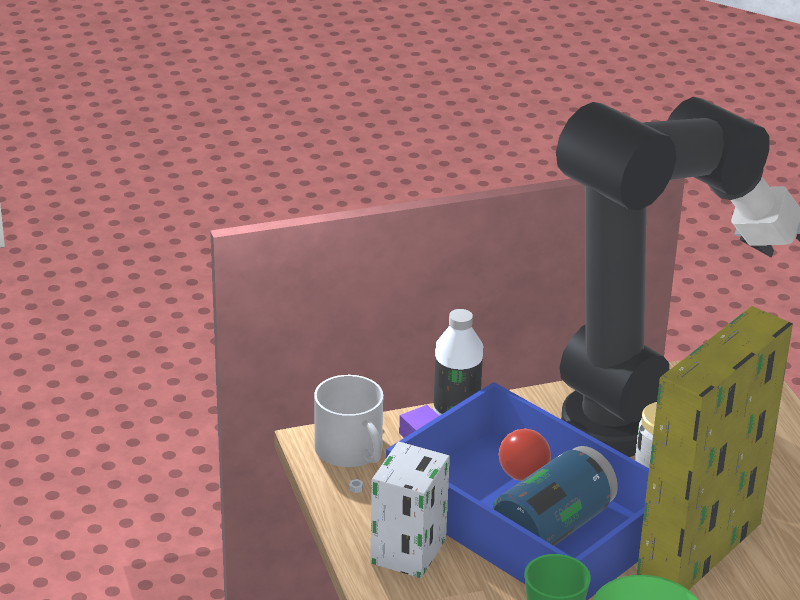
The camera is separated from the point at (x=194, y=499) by 3.58 m.
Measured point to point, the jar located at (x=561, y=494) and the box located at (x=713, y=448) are 0.21 m apart.
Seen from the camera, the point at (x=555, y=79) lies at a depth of 5.03 m.
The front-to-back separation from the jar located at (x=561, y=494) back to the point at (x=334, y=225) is 0.44 m.
